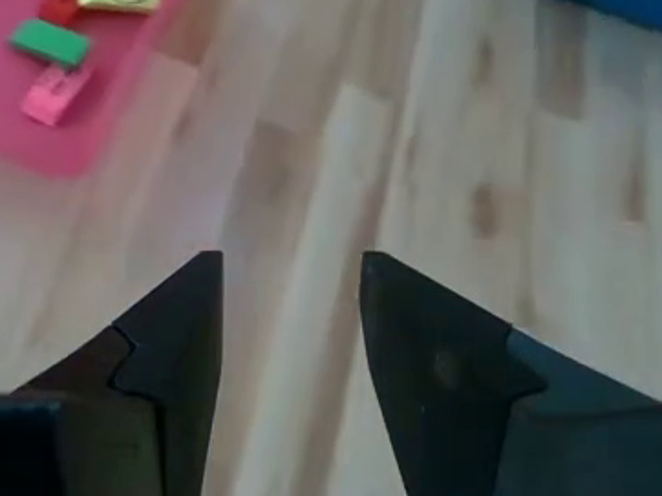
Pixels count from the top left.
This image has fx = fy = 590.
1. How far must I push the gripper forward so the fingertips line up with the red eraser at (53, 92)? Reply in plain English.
Estimated 9.4 in.
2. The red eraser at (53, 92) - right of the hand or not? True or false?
false
